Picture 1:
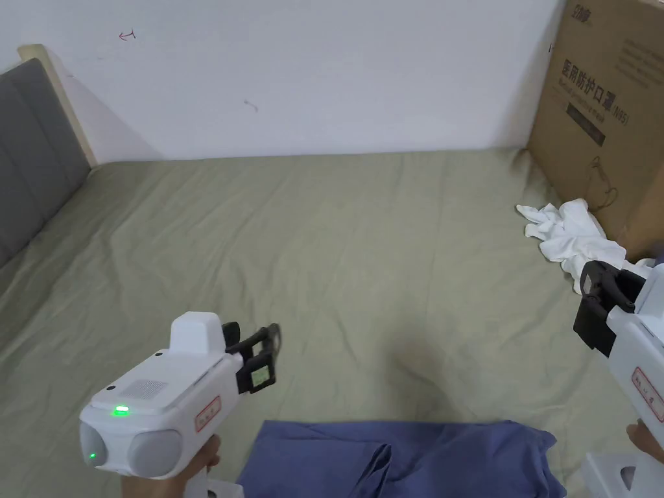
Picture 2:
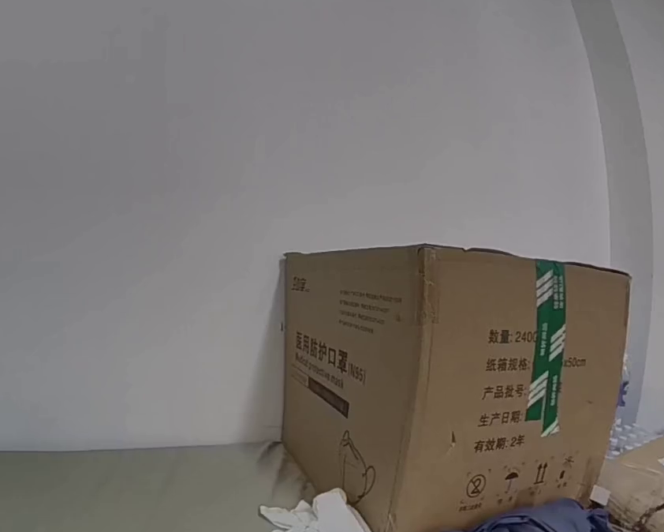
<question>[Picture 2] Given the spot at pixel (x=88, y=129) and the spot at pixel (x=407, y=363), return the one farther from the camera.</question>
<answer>Of the spot at pixel (x=88, y=129) and the spot at pixel (x=407, y=363), the more distant from the viewpoint is the spot at pixel (x=88, y=129).</answer>
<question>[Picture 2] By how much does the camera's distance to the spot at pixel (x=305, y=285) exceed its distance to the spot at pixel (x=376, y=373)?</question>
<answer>The spot at pixel (x=305, y=285) is more remote from the camera than the spot at pixel (x=376, y=373) by 31.0 centimeters.</answer>
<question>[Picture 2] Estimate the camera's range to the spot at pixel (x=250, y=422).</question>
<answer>The distance from the camera to the spot at pixel (x=250, y=422) is 112.5 centimeters.</answer>
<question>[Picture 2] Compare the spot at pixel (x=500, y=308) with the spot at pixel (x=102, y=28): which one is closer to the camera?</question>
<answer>Out of the spot at pixel (x=500, y=308) and the spot at pixel (x=102, y=28), closest to the camera is the spot at pixel (x=500, y=308).</answer>
